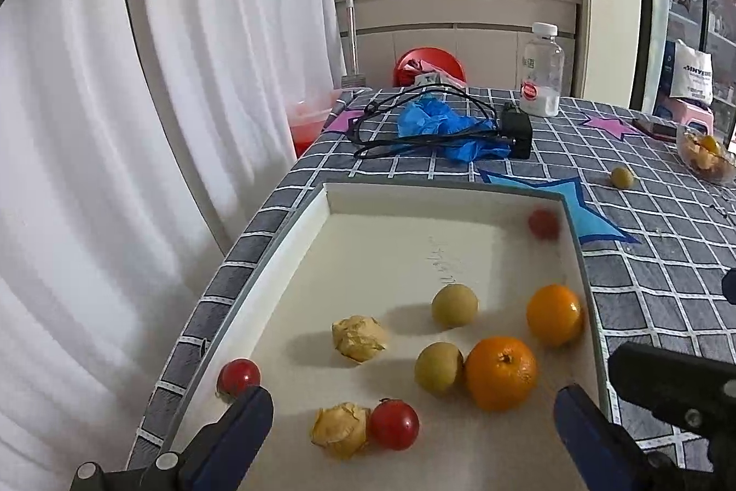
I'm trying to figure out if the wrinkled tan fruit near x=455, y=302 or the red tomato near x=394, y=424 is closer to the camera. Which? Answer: the red tomato
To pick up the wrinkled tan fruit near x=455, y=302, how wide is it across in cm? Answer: 2.6 cm
